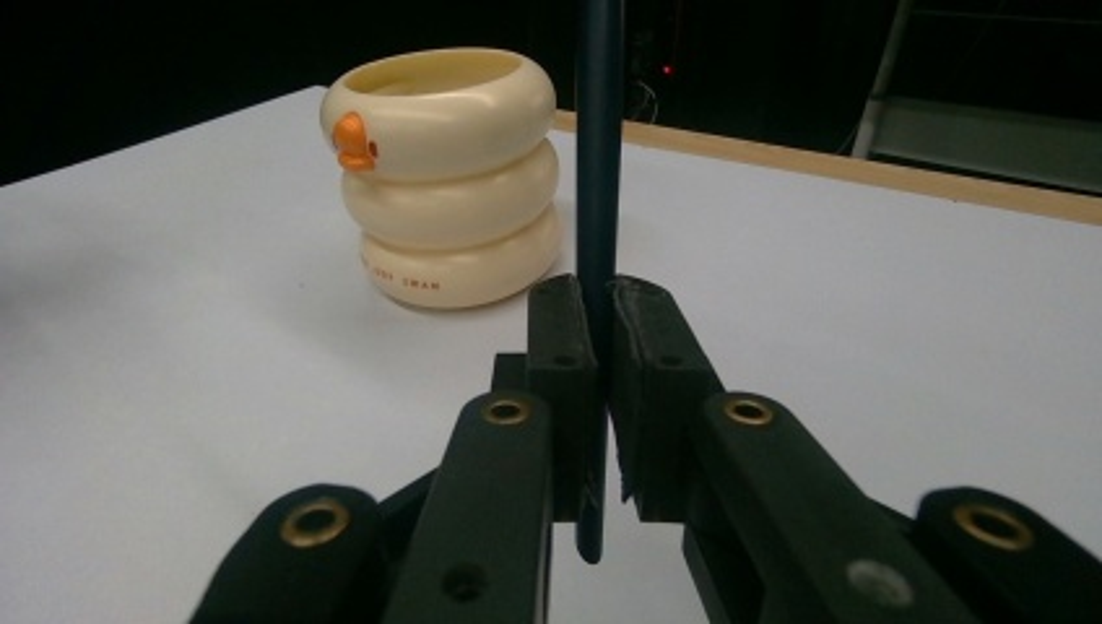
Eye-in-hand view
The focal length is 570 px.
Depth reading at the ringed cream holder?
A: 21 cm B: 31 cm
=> A
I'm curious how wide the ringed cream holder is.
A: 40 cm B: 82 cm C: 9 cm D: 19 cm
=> C
